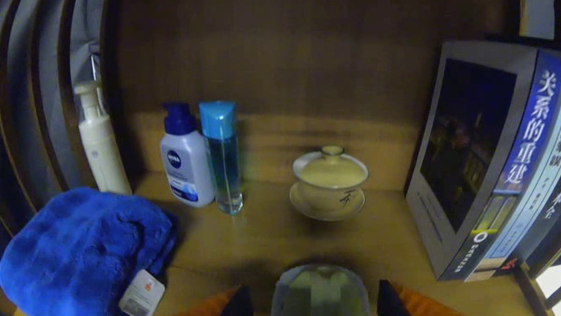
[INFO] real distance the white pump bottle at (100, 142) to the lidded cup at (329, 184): 29 centimeters
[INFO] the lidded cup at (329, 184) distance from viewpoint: 28 centimeters
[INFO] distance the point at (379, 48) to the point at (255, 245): 29 centimeters
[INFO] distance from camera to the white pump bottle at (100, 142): 30 centimeters
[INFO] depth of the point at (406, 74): 29 centimeters
